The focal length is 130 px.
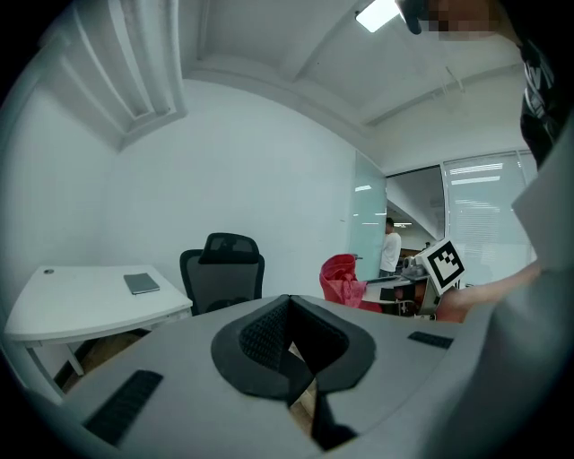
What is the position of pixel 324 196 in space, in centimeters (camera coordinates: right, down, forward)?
(39.6, -35.5, 143.0)

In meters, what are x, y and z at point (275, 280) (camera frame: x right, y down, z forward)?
(-0.112, 0.471, 1.197)

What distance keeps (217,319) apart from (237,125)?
144.0 centimetres

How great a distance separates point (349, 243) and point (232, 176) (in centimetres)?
147.3

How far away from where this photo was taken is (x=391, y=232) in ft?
6.615

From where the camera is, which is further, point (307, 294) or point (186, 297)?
point (307, 294)

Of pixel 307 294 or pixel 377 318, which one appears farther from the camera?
pixel 307 294

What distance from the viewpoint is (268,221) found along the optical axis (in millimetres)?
1165

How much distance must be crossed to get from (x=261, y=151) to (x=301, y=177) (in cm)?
46.3

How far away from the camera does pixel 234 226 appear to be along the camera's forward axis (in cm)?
103.9

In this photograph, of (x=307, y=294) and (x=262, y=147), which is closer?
(x=262, y=147)

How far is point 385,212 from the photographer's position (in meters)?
1.925

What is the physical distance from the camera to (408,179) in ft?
8.250

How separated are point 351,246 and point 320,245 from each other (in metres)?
0.479

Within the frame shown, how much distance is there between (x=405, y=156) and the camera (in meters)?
1.609

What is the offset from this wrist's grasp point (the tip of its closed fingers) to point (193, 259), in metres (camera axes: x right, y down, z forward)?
(-0.508, 0.108, 0.512)

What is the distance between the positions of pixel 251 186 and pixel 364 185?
154.5 centimetres

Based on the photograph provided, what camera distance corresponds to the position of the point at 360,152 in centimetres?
176.9

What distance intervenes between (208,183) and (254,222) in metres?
0.488

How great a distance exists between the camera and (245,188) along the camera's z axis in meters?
1.071

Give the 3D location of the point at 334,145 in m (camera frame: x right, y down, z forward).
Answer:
(0.585, -1.061, 1.509)

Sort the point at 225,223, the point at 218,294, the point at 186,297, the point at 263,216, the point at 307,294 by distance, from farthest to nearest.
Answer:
1. the point at 307,294
2. the point at 263,216
3. the point at 225,223
4. the point at 218,294
5. the point at 186,297

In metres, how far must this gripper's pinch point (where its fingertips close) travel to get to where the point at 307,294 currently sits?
1.410

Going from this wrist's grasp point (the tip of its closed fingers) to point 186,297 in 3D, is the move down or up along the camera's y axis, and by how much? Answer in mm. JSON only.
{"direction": "down", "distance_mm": 285}

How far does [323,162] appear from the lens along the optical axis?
1428 mm

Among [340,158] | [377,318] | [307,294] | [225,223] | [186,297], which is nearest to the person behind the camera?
[377,318]

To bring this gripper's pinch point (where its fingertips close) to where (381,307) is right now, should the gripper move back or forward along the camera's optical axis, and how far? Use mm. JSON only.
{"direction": "forward", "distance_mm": 70}
